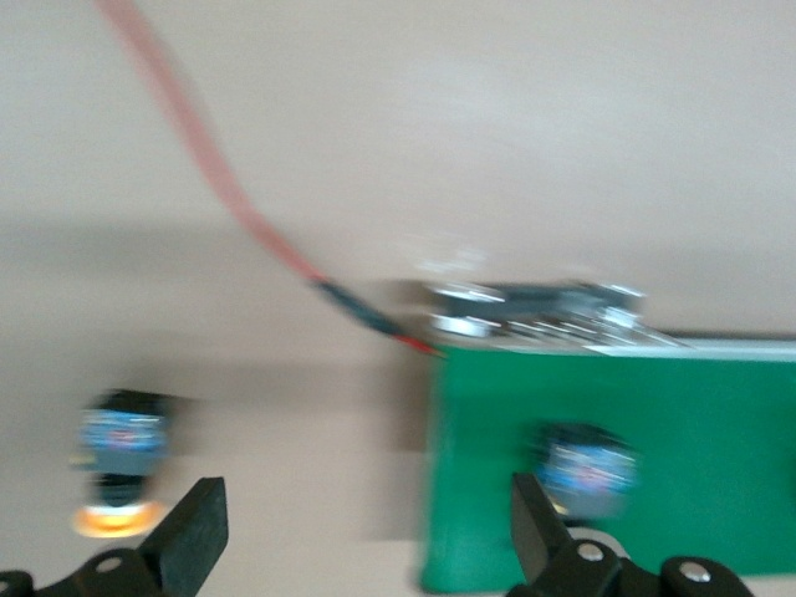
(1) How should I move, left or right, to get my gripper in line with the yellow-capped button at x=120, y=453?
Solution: left
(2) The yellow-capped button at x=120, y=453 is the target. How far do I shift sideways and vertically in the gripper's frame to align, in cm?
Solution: left 14.9 centimetres; down 3.1 centimetres
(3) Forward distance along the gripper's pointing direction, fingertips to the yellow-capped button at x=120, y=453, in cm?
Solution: 10.3 centimetres
